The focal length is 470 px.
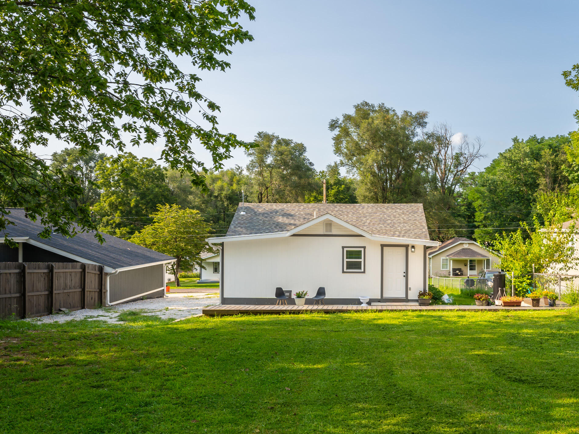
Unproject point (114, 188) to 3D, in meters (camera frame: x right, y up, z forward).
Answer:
(-3.27, 0.53, 9.14)

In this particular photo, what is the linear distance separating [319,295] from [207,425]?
1299cm

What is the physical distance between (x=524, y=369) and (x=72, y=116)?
8.47 meters

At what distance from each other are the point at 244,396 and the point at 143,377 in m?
1.94

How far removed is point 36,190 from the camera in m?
8.08

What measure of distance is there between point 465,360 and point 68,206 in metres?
7.29

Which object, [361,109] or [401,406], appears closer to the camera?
[401,406]

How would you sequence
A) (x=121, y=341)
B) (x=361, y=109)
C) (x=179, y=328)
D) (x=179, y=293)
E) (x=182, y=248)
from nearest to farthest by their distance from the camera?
(x=121, y=341) → (x=179, y=328) → (x=179, y=293) → (x=182, y=248) → (x=361, y=109)

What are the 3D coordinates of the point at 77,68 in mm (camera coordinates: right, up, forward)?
(-2896, 2037, 6803)

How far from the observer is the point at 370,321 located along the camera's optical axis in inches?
534

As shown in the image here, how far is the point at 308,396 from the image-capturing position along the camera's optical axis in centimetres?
601

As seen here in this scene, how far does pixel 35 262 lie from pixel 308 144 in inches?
1215

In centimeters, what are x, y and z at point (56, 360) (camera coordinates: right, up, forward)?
(-399, -248, 830)

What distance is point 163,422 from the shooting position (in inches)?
200

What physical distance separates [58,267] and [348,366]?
12.6 m

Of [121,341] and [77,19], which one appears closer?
[77,19]

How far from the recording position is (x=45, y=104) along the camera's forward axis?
7.72 metres

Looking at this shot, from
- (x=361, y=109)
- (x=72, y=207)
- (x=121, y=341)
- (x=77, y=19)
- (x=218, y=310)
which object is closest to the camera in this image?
(x=77, y=19)

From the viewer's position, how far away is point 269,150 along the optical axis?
147ft

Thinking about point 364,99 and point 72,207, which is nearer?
point 72,207

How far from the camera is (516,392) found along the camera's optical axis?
5.99 meters

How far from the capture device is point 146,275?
2522 centimetres

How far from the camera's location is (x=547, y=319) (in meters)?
13.1
